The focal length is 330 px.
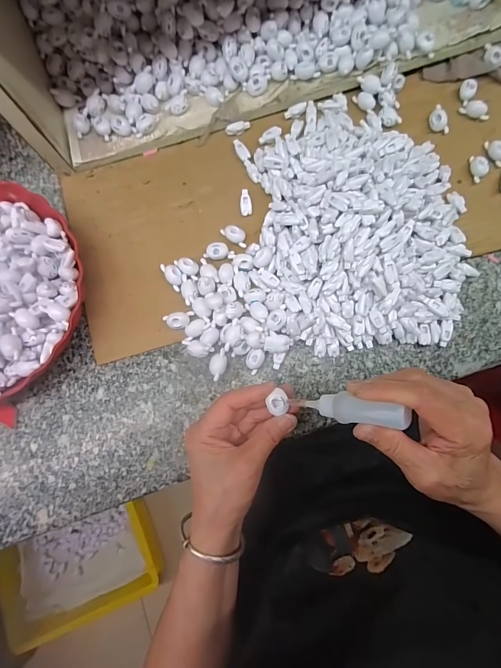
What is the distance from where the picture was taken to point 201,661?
282mm

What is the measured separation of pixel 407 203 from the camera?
1.073ft

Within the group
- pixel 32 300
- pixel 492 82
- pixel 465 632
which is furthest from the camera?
pixel 492 82

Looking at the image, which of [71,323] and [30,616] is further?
[30,616]

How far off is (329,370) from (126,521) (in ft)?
3.181

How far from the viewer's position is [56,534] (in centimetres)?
106.3

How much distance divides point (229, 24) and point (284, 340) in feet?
1.204

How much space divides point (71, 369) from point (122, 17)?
39.3 centimetres

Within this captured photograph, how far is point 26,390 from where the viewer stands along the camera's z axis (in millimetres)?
380

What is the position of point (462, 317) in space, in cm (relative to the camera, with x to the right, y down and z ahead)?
(23.7, -1.9, 35.8)

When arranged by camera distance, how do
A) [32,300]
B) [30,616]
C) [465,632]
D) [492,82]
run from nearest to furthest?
[465,632] → [32,300] → [492,82] → [30,616]

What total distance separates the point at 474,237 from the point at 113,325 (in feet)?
1.385

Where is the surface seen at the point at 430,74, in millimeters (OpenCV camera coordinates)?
(229, -328, 400)

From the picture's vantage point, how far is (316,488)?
0.431 m

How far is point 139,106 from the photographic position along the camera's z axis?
1.307 ft

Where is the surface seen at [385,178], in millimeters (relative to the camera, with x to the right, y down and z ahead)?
(141, -163, 336)

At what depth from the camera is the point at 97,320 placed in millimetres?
386

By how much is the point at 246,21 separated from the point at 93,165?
242 mm

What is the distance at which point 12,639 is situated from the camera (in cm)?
95.7

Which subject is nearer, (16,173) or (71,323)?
(71,323)

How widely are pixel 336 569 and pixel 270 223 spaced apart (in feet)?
1.095

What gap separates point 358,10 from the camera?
366 millimetres
